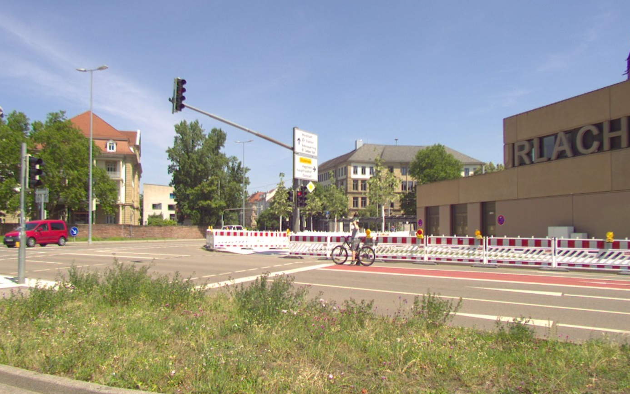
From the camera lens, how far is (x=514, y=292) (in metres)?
10.2

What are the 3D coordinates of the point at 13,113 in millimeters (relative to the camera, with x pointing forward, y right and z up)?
(67304, -45914, 12316)

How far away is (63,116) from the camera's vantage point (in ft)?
223

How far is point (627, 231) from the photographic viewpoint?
20266 millimetres

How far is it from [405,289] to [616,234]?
14956 mm

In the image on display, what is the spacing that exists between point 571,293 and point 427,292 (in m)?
3.04

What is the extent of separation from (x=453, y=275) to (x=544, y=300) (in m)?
4.15

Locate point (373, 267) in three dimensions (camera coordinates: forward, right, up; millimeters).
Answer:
(15934, 2021, -2415)

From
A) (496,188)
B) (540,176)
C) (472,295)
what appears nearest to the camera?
(472,295)

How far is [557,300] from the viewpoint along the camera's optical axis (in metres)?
9.15

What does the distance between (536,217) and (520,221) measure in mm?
1206

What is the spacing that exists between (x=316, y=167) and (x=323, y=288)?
42.5 feet

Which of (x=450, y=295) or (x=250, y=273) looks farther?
(x=250, y=273)

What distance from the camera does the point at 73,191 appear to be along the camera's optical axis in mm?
65090

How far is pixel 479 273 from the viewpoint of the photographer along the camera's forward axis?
14.2 meters

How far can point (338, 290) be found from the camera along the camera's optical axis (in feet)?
34.2

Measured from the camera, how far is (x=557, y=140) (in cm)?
2376

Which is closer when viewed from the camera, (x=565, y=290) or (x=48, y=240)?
(x=565, y=290)

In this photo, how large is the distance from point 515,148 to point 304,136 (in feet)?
40.3

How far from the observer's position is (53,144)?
210 ft

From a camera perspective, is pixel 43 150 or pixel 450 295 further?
pixel 43 150

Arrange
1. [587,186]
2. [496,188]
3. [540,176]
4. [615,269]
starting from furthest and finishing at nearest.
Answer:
[496,188]
[540,176]
[587,186]
[615,269]

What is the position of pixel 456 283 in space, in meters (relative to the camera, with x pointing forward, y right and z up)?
(11.75, 3.61, -2.15)
